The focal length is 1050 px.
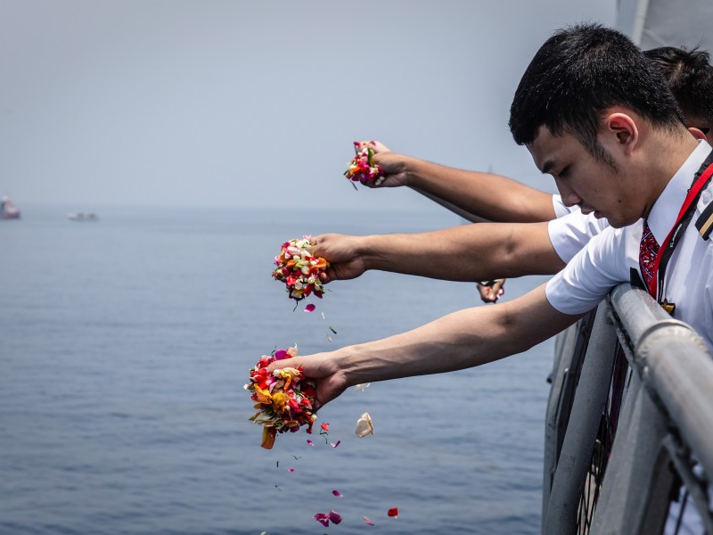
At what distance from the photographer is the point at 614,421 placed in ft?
11.5

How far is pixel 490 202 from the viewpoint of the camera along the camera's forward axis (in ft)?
18.1

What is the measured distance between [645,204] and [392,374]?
52.3 inches

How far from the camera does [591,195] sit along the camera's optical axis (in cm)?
300

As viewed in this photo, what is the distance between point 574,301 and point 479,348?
0.51 m

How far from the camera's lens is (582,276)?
11.3ft

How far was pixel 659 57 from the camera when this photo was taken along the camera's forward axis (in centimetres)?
436

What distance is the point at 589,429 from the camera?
359 cm

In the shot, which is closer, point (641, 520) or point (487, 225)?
point (641, 520)

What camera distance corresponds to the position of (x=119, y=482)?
84.8ft

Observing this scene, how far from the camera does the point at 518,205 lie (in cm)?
545

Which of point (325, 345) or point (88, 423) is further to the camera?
point (325, 345)

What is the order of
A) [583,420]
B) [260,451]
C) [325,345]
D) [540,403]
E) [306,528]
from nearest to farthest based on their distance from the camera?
1. [583,420]
2. [306,528]
3. [260,451]
4. [540,403]
5. [325,345]

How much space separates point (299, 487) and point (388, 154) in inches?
810

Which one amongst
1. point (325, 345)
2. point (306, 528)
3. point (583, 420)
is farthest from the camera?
point (325, 345)

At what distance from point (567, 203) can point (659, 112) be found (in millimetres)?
384

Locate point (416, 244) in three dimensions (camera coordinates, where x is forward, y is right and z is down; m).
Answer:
(4.76, 0.27, -0.10)

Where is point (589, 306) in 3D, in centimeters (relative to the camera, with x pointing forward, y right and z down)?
(356, 79, 13)

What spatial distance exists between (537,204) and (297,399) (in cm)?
204

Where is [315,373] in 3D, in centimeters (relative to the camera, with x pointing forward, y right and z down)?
(400, -16, 40)

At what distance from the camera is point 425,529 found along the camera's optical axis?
20894mm

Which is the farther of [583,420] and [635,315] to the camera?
[583,420]

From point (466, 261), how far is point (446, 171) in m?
1.05
